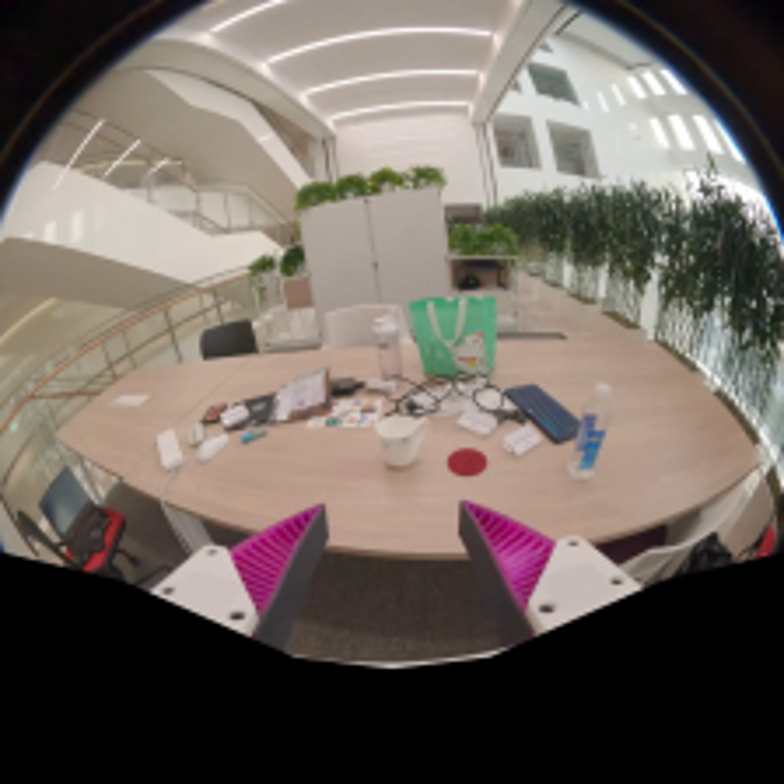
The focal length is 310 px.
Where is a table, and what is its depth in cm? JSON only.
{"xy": [526, 484], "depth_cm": 57.2}
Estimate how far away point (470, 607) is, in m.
1.24
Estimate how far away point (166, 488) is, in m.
0.64
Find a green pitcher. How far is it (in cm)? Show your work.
Location: (449, 337)
Edges: (414, 337), (495, 337)
Span in pixels = 495 − 414 = 81 px
Physical span ≈ 26.7 cm
Distance from the camera = focal length × physical span / span in pixels = 310 × 26.7 / 81 = 102.2 cm
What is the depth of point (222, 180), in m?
4.01
